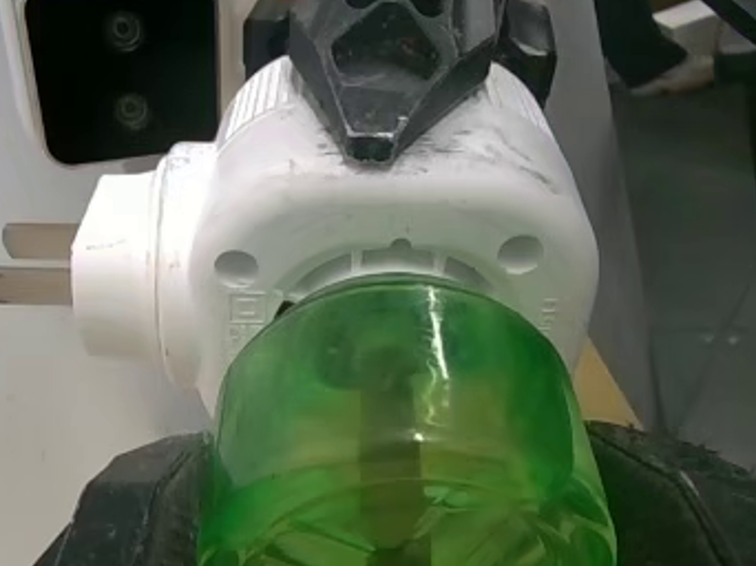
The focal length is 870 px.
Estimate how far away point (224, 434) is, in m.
0.092
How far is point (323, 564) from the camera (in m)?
0.087
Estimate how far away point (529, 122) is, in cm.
11.6
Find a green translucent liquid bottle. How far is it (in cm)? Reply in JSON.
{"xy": [410, 536], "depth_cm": 8.4}
